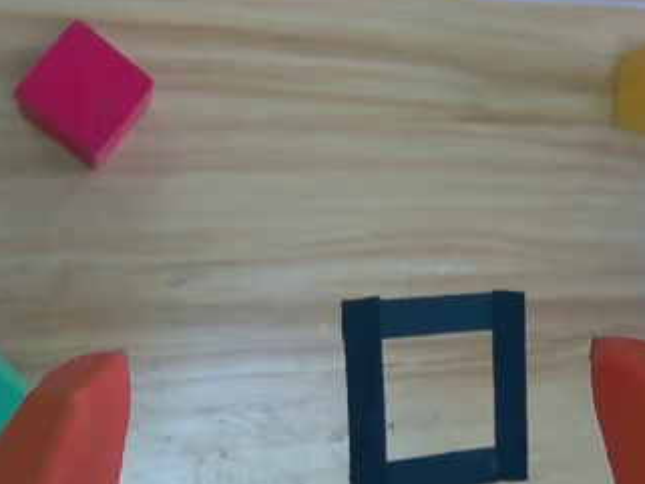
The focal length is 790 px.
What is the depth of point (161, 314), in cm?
36.8
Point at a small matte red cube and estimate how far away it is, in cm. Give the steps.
Pixel: (85, 93)
Endpoints: (41, 58), (128, 129)
Size in pixels = √((128 − 41)² + (129 − 58)²) = 112 px
True size ≈ 4.3 cm
Depth = focal length × true size / size in pixels = 790 × 4.3 / 112 = 30.3 cm
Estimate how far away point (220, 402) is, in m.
0.378
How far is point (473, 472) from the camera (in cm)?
41.7
